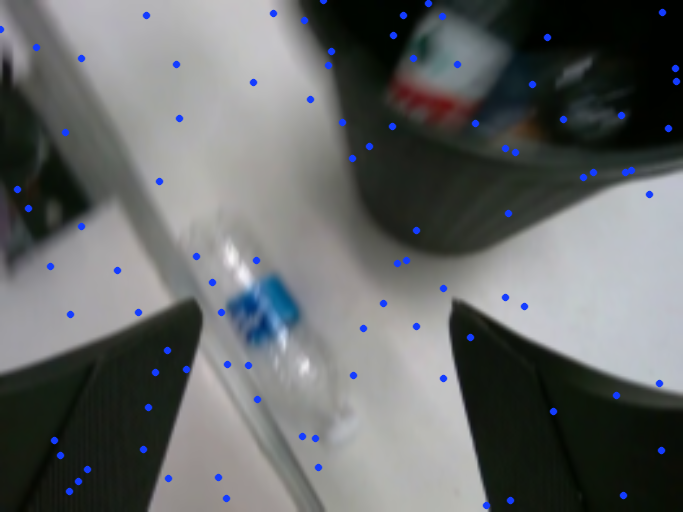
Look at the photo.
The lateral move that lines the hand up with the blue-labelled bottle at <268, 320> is 55 millimeters left.
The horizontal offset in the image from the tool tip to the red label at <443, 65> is 72 millimeters right.
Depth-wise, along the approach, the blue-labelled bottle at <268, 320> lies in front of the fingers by 98 millimeters.
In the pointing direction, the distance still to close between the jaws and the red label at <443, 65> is 193 millimeters.
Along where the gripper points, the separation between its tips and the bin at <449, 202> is 83 millimeters.
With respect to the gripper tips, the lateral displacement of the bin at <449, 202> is 63 millimeters right.
